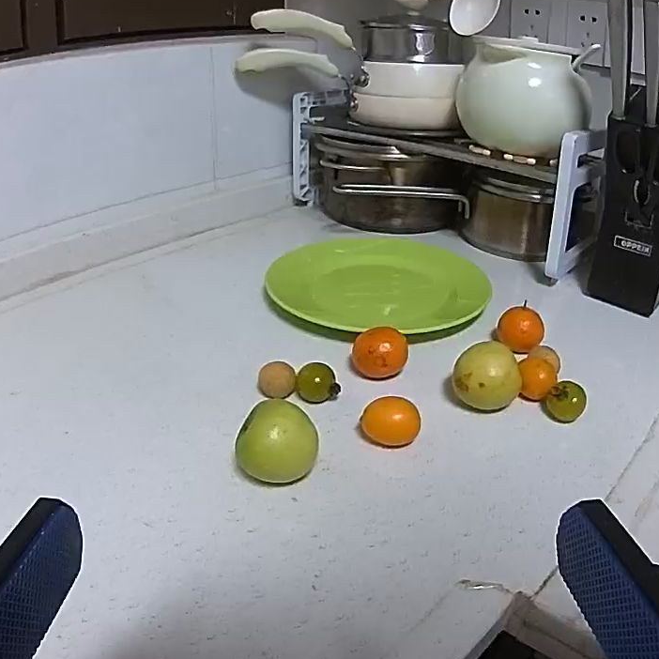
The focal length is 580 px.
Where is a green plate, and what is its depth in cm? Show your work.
Position in the image: (376, 284)
Edges: (264, 281), (491, 292)
Apparent size = √((491 - 264)² + (292 - 281)²) = 227 px
Physical size ≈ 22.1 cm
Distance = focal length · physical size / apparent size = 580 · 22.1 / 227 = 56.5 cm
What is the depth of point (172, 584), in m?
0.275
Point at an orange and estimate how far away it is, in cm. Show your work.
Position in the image: (389, 420)
Edges: (360, 422), (421, 422)
Apparent size = 421 - 360 = 61 px
Physical size ≈ 3.9 cm
Distance = focal length · physical size / apparent size = 580 · 3.9 / 61 = 37.1 cm
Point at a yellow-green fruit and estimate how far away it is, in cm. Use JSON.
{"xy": [488, 376], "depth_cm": 38.4}
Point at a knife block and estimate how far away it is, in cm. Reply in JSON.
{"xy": [638, 245], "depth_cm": 52.3}
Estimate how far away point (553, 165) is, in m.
0.566
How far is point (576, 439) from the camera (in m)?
0.375
